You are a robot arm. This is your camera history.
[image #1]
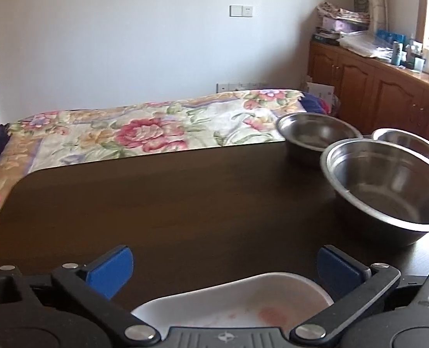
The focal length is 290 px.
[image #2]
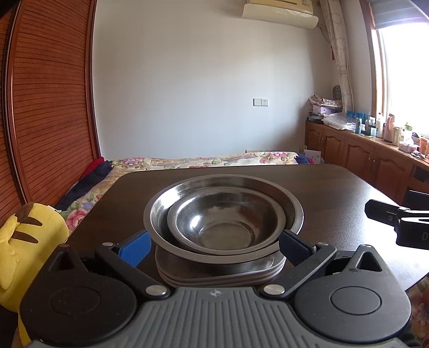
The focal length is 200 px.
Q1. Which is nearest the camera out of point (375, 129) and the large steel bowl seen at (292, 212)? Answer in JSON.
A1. {"estimate": "large steel bowl seen at (292, 212)"}

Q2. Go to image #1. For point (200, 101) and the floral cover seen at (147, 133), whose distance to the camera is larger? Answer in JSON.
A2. {"estimate": "point (200, 101)"}

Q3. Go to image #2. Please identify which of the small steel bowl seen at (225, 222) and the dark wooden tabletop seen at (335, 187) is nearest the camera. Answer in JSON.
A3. {"estimate": "small steel bowl"}

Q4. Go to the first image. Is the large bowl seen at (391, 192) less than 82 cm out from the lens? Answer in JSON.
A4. {"estimate": true}

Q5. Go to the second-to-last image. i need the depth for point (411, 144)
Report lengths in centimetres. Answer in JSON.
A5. {"estimate_cm": 41.4}

